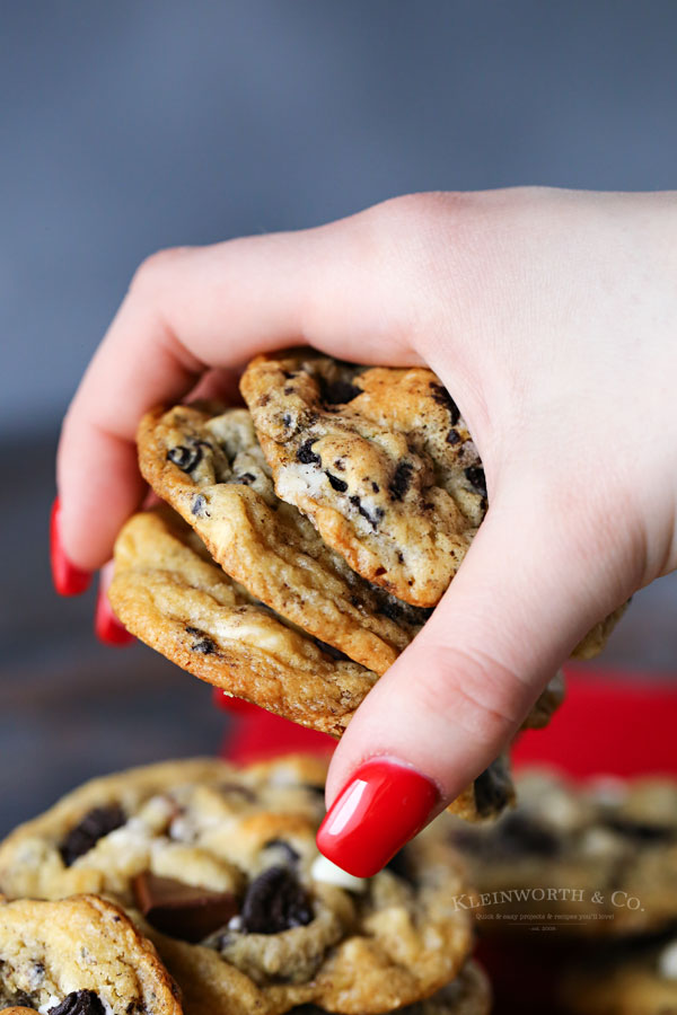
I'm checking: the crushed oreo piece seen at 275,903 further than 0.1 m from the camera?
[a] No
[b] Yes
b
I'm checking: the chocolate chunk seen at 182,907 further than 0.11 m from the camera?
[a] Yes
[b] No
a
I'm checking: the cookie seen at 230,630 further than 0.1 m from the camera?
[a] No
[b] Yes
b
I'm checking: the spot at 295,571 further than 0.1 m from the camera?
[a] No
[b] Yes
b
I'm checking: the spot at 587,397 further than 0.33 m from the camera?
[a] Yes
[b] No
b
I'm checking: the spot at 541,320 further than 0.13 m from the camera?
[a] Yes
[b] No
a
